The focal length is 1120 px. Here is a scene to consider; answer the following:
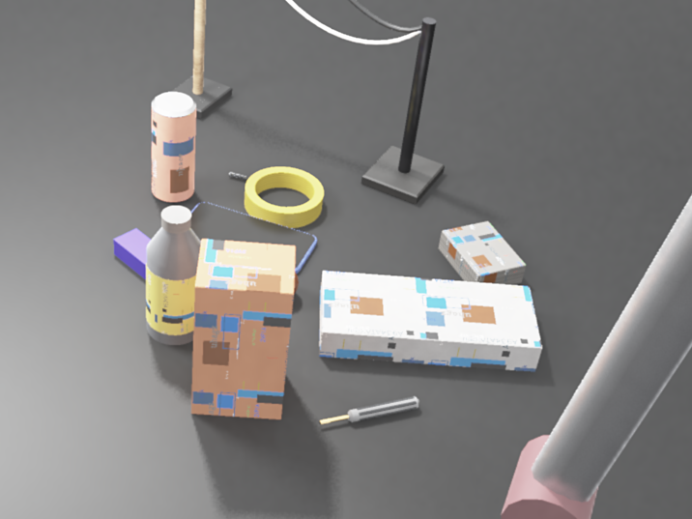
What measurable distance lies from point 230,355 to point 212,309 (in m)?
0.06

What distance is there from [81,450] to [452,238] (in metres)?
0.52

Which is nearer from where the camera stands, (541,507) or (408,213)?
(541,507)

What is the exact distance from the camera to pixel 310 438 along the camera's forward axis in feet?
3.71

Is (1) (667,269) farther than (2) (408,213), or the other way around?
(2) (408,213)

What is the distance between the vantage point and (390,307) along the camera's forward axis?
124.3 cm

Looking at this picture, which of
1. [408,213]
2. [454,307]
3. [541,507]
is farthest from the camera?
[408,213]

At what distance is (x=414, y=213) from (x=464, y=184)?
0.10 m

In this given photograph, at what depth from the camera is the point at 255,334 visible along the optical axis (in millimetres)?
1072

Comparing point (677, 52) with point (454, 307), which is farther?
point (677, 52)

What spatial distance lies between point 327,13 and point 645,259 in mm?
721

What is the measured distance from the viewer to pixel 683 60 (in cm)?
186.1

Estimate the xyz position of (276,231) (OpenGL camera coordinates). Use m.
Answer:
(-0.085, 0.034, -1.375)

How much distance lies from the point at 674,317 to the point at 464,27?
1.23m

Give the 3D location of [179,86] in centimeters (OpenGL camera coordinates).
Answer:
(-23.8, 24.7, -160.0)

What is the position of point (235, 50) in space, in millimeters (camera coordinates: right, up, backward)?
(-170, 321, -1727)

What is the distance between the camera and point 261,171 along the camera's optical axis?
4.734 feet

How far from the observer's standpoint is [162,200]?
1.41 metres

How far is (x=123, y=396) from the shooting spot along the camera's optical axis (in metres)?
1.15

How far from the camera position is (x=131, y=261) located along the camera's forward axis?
4.259 ft

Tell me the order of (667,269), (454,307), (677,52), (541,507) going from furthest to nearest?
(677,52)
(454,307)
(541,507)
(667,269)

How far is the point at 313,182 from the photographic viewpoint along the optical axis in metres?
1.44

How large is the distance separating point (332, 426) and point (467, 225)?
1.188 ft
